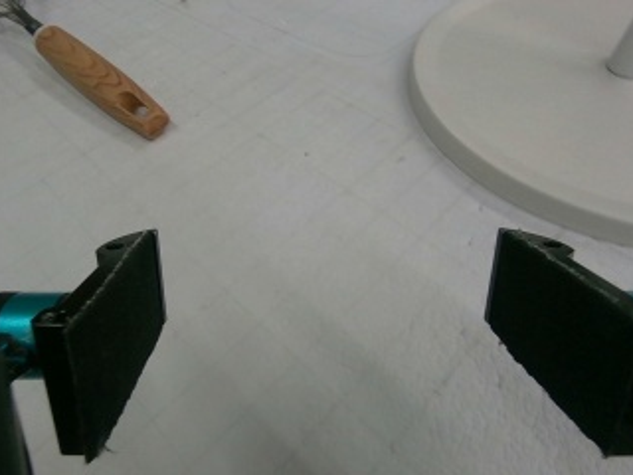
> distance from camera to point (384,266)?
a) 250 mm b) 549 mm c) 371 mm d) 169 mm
d
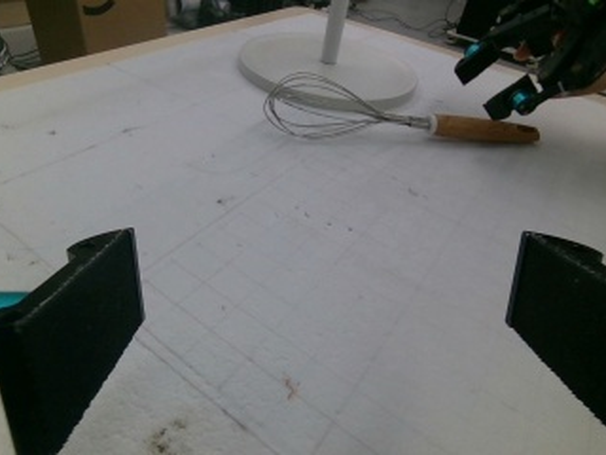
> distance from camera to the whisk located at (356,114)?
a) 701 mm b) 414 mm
b
